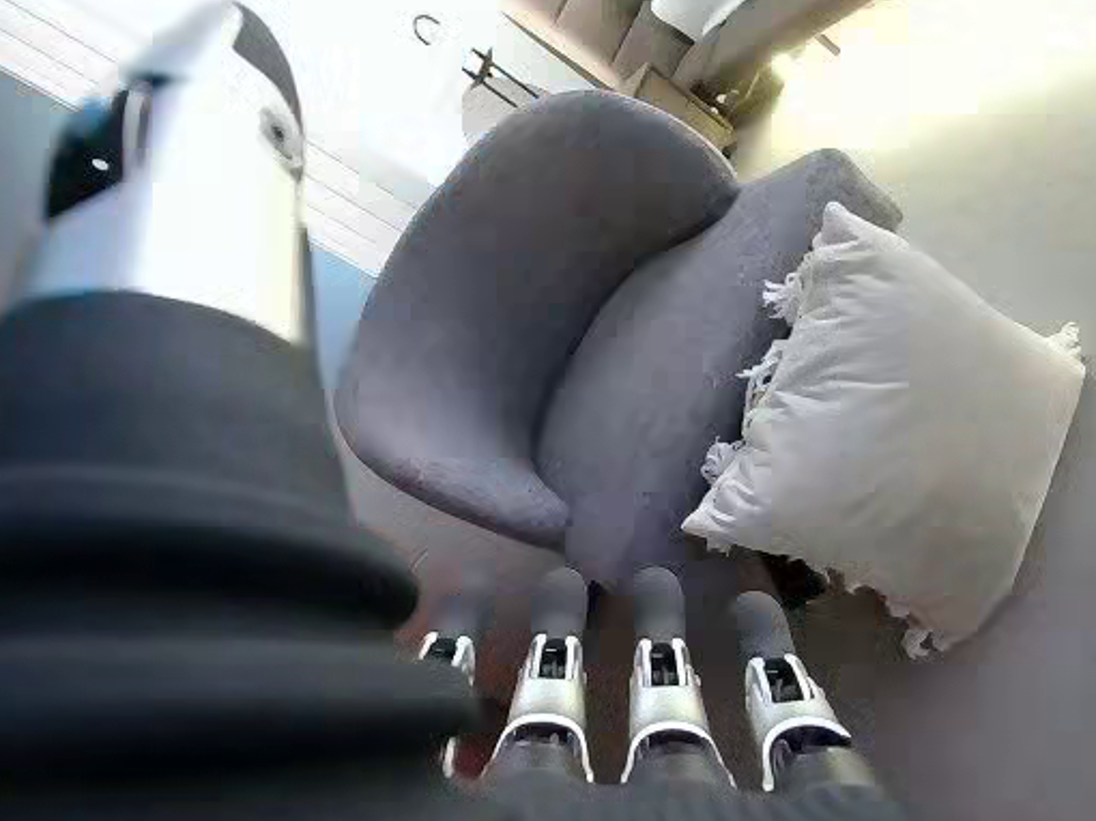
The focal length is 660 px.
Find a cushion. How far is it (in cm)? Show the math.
Position in the image: (895, 461)
Edges: (776, 374), (1036, 513)
Size in the image = √((1036 - 776)² + (513 - 374)²) = 295 px
Actual size ≈ 31.8 cm
Depth = focal length · actual size / size in the image = 660 · 31.8 / 295 = 71.1 cm
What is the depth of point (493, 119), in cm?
218.9
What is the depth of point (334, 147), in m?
2.046
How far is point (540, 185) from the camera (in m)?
1.132
